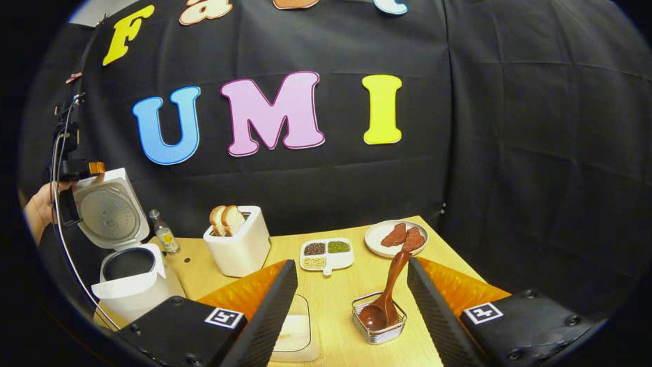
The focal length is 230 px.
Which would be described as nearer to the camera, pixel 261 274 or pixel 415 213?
pixel 261 274

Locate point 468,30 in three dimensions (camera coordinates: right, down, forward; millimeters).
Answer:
(610, -751, 598)

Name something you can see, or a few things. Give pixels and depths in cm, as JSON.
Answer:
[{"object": "wooden spoon", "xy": [388, 292], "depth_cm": 33.6}, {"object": "plate", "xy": [377, 240], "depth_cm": 67.4}]

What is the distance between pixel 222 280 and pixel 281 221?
392 millimetres

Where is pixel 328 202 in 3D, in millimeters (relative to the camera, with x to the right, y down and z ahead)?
(8, 87, 888)

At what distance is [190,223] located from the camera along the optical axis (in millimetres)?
836

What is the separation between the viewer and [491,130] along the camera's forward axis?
0.68m

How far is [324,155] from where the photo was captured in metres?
0.82

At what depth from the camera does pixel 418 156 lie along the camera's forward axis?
0.88 m

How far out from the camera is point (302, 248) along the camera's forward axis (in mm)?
679

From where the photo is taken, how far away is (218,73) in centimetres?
65.9

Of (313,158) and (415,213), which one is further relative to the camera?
(415,213)

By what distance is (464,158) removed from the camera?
83.7 cm

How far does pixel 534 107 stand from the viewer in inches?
18.62

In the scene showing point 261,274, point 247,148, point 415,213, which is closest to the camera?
point 261,274

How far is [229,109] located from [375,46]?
623 mm

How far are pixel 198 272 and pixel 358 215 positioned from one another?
26.50 inches

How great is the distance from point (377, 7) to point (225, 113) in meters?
0.79
